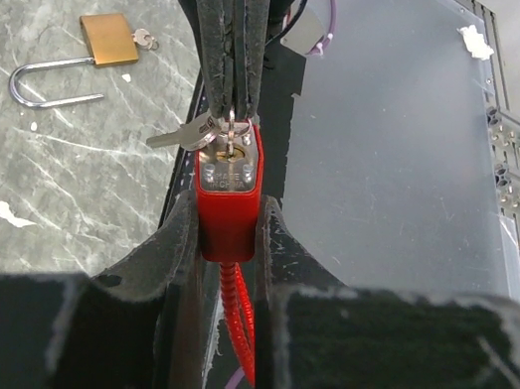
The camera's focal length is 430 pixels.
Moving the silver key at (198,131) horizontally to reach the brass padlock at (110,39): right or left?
left
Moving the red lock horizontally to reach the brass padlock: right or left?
left
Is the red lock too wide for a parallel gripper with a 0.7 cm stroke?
yep
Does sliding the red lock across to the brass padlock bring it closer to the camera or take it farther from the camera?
farther
